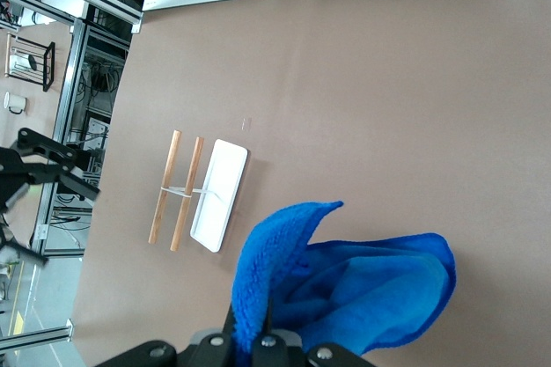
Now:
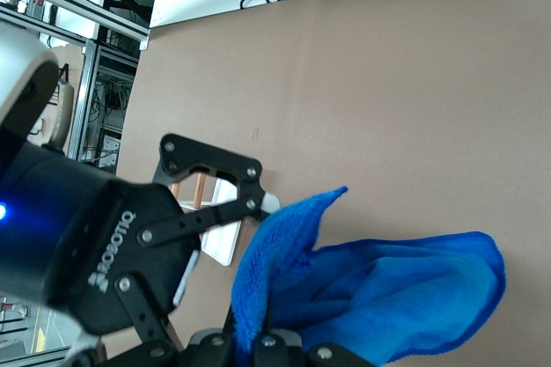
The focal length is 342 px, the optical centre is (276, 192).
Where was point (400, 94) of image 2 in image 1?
[390, 92]
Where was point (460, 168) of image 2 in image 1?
[444, 166]
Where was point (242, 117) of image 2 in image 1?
[235, 107]
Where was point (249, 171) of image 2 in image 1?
moved
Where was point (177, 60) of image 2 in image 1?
[170, 46]
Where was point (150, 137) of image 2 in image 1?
[141, 123]
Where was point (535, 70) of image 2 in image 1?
[516, 77]
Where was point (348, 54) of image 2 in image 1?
[343, 50]
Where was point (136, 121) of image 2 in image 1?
[127, 105]
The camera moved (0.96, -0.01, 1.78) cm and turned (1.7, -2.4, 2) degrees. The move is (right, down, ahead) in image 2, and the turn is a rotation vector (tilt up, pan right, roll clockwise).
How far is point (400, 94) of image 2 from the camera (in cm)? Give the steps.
Same point in image 1: (390, 92)
Lens distortion: small
Corrected for the turn = (390, 92) rotated by (-1.7, 2.4, -2) degrees = (402, 97)
Shift in y = 97 − 94 = 3 px, too small to triangulate
Depth by eye ≈ 51.4 cm
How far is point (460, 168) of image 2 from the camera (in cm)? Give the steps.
Same point in image 1: (444, 166)
Lens distortion: small
Corrected for the turn = (444, 166) rotated by (-1.7, 2.4, -2) degrees = (461, 170)
Shift in y = 170 − 168 = 2 px, too small to triangulate
Depth by eye ≈ 44.6 cm
